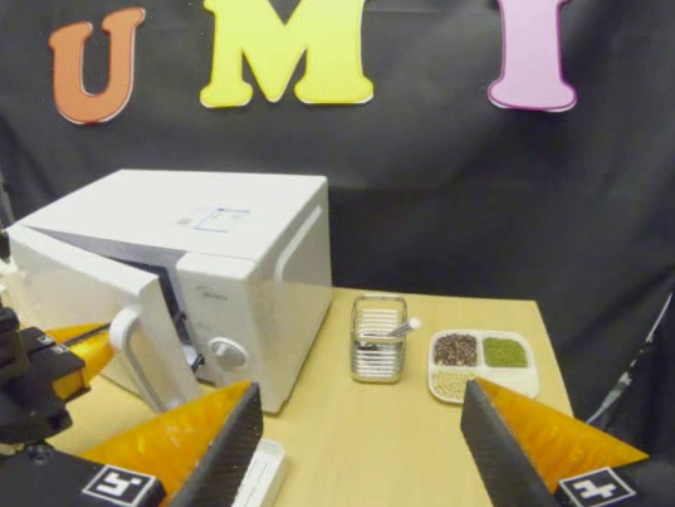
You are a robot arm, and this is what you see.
**Question:** Tell me the distance from the camera to the spot at pixel (621, 463). Use a full sentence.
**Answer:** The spot at pixel (621, 463) appears at a camera distance of 7.1 cm.

**Question:** Based on this photo, what's the distance between the spot at pixel (68, 133) and the spot at pixel (453, 332)? Reply in plain English.
**Answer:** Straight-line distance, the spot at pixel (68, 133) to the spot at pixel (453, 332): 104.0 cm.

**Question:** Please tell me the depth of the spot at pixel (523, 167) as seen from the camera. Use a full sentence.
**Answer:** Seen from the camera, the spot at pixel (523, 167) lies at a depth of 69.3 cm.

